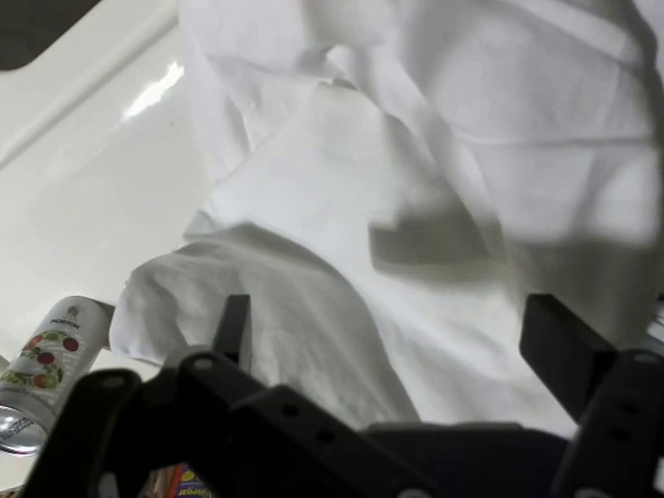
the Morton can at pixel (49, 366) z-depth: 27.0 centimeters
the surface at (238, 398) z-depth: 9.8 centimeters
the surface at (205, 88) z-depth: 23.7 centimeters
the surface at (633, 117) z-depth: 17.3 centimeters
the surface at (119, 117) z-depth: 26.1 centimeters
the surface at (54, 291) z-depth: 31.6 centimeters
